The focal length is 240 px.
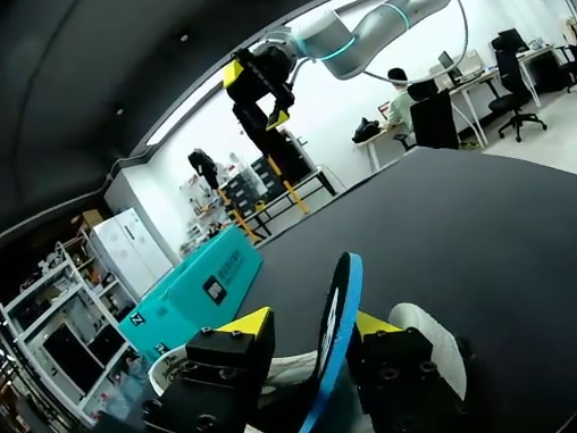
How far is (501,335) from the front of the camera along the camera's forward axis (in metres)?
0.123

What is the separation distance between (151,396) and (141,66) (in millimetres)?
3675

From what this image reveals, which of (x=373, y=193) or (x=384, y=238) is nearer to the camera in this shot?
(x=384, y=238)

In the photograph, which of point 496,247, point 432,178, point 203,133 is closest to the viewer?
point 496,247

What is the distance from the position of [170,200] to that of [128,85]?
6.573 ft

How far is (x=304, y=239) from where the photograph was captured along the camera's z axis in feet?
2.342

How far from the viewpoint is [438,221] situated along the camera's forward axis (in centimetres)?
34.0

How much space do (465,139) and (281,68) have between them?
11.077 ft

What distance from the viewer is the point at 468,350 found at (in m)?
0.139

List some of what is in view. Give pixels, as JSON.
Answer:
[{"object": "insole", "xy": [341, 304]}, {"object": "shoe", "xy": [432, 338]}]

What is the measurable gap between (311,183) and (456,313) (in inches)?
119.39

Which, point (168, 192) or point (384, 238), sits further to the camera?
point (168, 192)

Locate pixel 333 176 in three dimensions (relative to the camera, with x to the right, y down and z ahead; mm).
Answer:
(579, -519, 3055)

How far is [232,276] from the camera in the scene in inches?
23.58

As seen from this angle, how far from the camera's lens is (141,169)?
3.355 meters

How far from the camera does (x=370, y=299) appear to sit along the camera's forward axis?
11.72 inches

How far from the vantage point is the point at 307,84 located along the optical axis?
2.786 meters

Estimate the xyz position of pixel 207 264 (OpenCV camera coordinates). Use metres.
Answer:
(-0.196, 0.113, 0.545)
